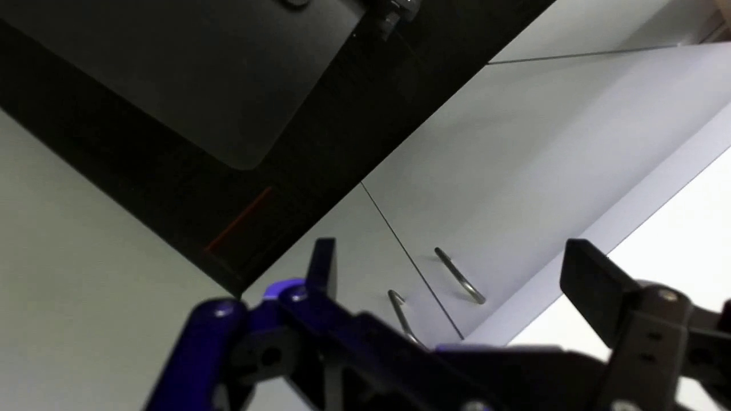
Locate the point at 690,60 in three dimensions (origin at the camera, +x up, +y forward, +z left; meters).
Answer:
(0.172, 0.490, -0.375)

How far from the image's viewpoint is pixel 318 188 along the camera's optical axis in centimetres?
125.6

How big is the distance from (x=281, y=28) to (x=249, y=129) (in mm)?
92

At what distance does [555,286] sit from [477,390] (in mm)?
313

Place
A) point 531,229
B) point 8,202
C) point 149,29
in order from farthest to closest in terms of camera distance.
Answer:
1. point 8,202
2. point 531,229
3. point 149,29

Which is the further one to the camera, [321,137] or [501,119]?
[321,137]

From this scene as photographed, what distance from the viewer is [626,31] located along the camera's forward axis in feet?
2.18

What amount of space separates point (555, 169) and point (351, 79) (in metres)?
0.79

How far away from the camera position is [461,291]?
0.47 metres

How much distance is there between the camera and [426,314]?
0.48m

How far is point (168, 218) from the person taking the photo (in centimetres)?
119.7

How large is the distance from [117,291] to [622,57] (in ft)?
3.26

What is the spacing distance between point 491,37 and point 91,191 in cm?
118.2

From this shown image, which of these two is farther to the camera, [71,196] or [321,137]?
[321,137]

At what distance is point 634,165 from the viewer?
0.42 m

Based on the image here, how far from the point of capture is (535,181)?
1.736ft

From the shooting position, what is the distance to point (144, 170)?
114.7 centimetres

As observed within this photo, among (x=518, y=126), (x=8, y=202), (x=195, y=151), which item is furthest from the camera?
(x=195, y=151)

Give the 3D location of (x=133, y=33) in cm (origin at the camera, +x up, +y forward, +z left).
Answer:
(14.2, 34.2, 19.1)

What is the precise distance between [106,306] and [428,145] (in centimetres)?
72.6

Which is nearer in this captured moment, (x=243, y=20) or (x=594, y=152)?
(x=243, y=20)

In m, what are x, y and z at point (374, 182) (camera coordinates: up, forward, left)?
(0.060, 1.021, -0.015)

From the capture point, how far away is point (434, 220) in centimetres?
64.9
